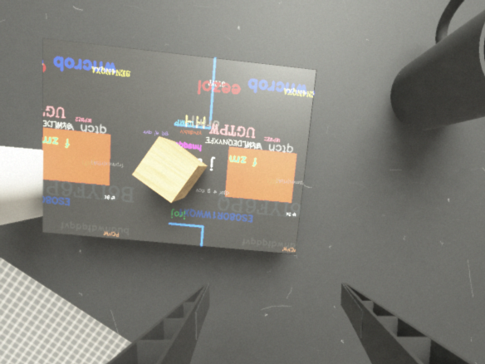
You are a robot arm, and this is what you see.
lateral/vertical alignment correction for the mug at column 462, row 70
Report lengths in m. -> right: 0.137 metres and up: 0.147 metres
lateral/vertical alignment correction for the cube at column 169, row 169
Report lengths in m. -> left: 0.078 metres and up: 0.075 metres
